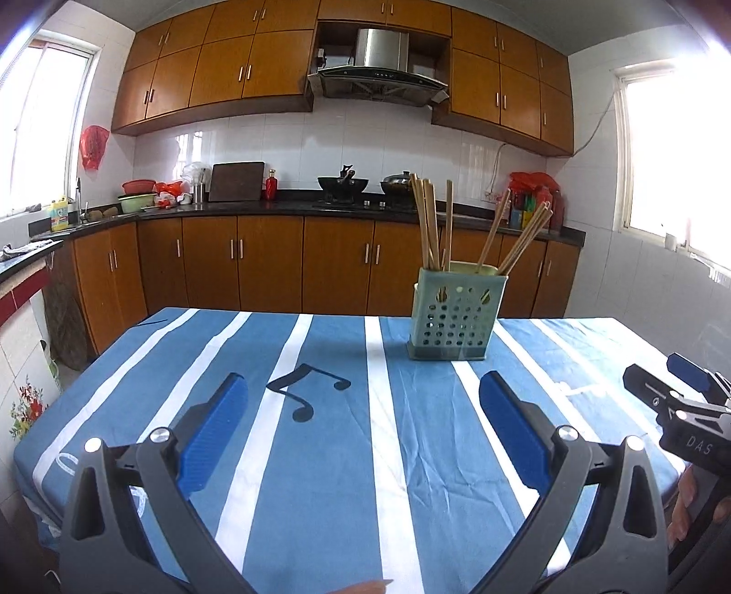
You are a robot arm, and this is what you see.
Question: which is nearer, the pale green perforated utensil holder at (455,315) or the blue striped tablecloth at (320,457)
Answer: the blue striped tablecloth

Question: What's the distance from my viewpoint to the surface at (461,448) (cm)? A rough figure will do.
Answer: about 25 cm

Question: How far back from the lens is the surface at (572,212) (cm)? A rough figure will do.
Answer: about 166 cm

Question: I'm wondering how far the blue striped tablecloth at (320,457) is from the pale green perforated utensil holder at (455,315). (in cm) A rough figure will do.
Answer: about 27 cm

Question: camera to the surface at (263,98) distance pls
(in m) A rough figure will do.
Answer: about 1.34 m

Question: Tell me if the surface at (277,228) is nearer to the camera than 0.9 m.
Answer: no

